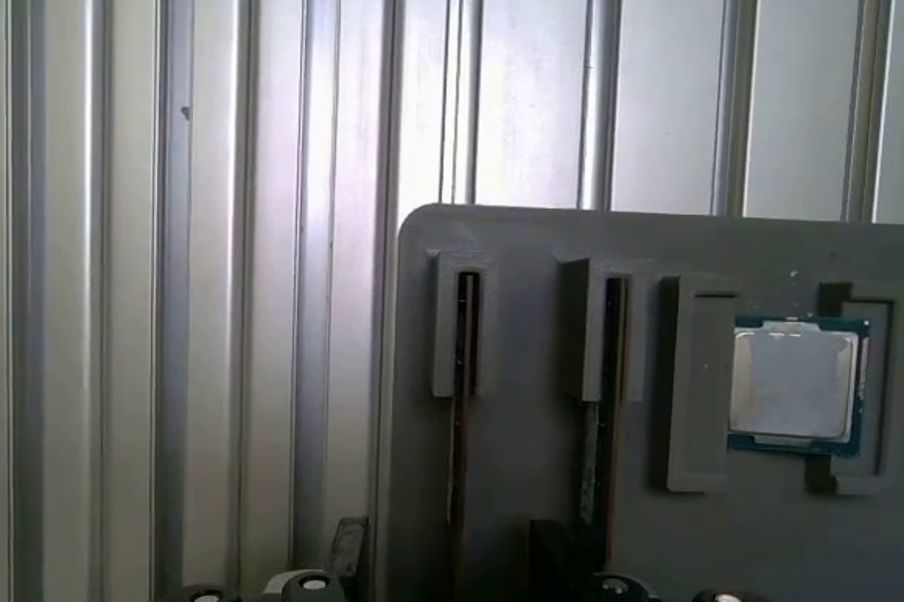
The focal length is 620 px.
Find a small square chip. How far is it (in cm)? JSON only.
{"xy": [798, 385], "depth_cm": 16.1}
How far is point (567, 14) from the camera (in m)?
0.167
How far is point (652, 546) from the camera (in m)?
0.172
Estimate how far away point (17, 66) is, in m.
0.162
